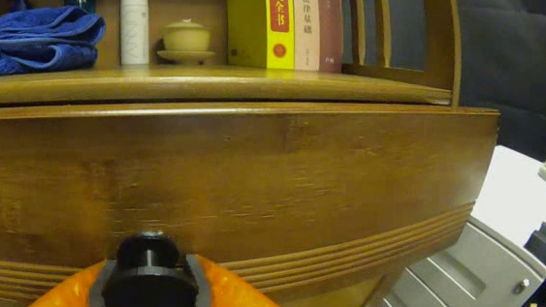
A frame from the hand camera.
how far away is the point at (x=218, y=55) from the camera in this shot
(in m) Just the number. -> 0.582
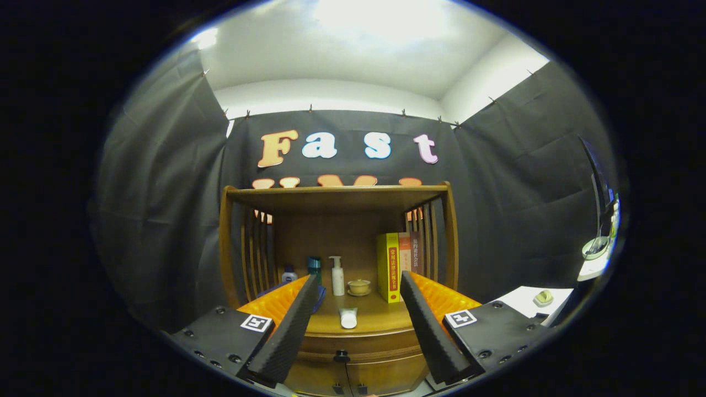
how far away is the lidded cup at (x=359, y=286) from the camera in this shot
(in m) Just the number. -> 0.590
